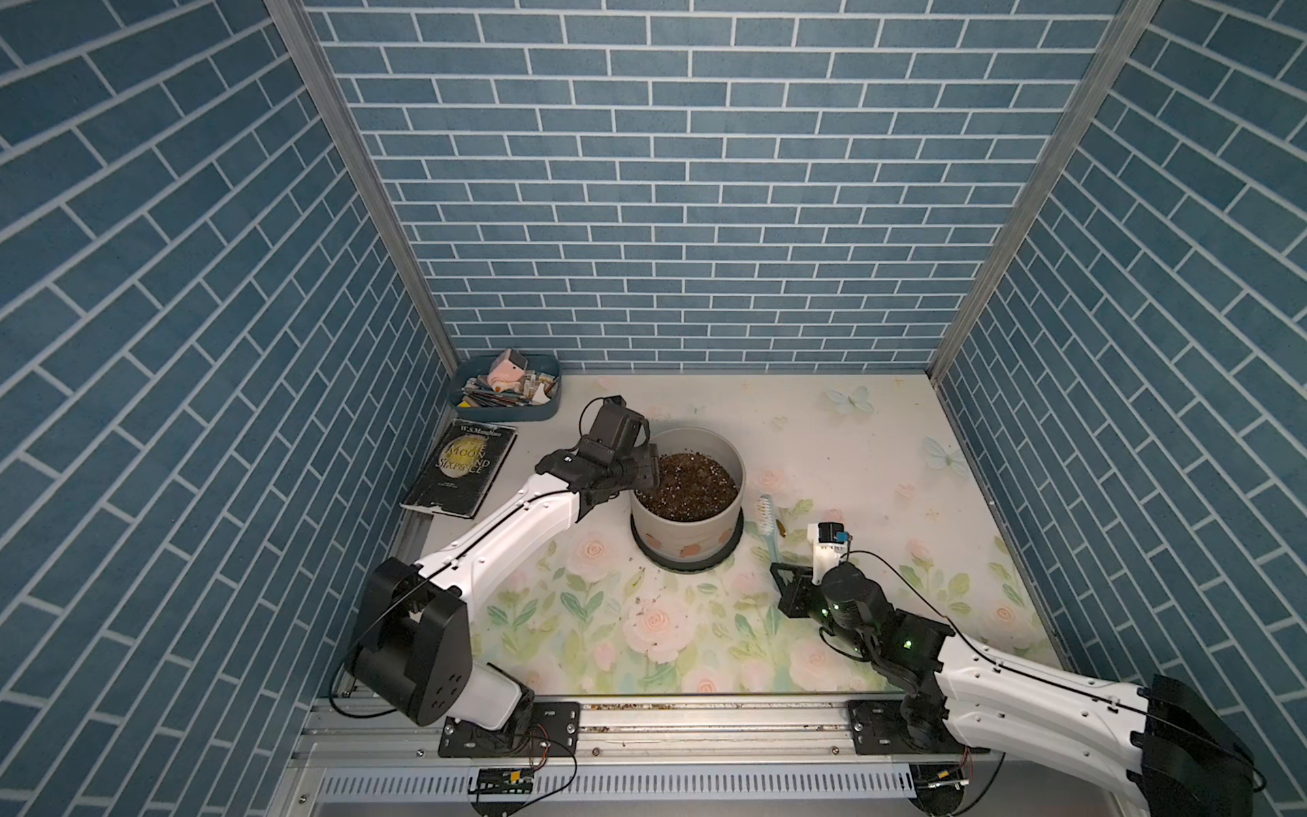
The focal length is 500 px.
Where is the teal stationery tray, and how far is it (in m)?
(487, 389), 1.150 m
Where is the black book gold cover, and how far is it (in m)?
(458, 476), 1.019 m
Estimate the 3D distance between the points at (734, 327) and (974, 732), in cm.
84.6
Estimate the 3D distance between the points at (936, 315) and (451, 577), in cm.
111.4
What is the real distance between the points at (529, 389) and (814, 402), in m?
0.670
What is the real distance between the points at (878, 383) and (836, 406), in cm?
14.0
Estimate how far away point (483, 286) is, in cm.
108.1
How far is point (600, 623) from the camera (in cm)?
85.6
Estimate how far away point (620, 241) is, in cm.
99.8
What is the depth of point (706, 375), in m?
1.266
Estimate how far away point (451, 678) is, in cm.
44.6
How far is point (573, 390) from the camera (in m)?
1.210
